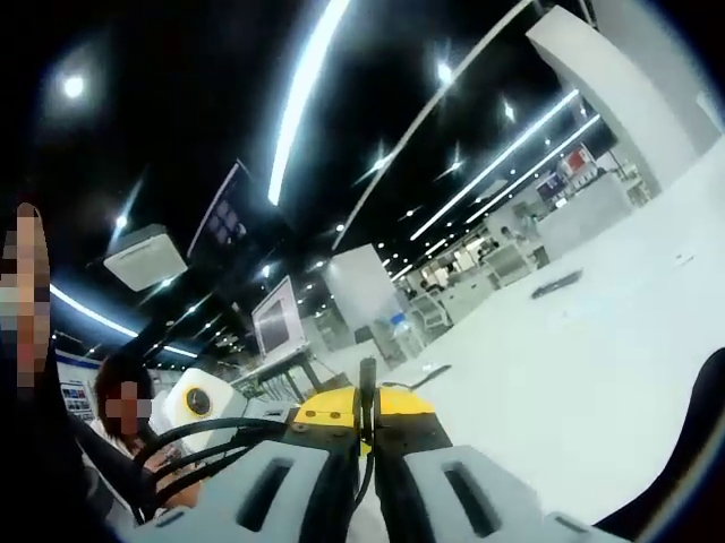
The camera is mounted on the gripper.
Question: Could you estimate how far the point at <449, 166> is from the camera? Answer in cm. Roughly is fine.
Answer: 411 centimeters

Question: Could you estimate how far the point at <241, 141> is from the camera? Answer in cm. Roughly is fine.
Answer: 179 centimeters

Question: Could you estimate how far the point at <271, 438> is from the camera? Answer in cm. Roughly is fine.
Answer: 14 centimeters

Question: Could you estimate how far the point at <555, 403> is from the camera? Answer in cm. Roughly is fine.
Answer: 15 centimeters

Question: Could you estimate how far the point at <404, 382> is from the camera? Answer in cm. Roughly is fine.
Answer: 48 centimeters

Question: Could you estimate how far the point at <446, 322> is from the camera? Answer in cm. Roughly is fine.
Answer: 310 centimeters

